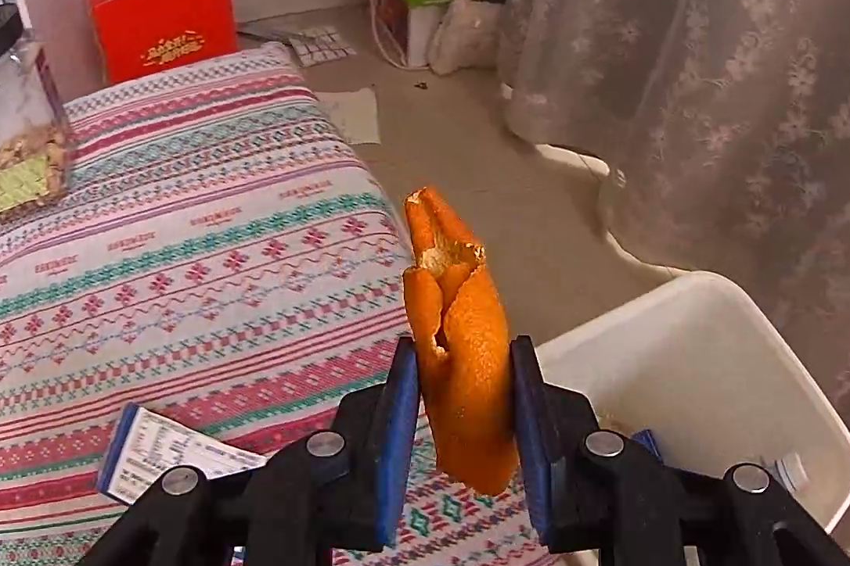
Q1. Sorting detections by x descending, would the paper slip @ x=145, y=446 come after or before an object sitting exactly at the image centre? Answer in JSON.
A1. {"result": "after"}

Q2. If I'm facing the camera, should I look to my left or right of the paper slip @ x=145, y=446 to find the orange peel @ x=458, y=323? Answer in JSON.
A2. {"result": "left"}

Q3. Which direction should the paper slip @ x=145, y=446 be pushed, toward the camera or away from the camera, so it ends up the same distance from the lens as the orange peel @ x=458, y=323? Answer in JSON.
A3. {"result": "toward the camera"}

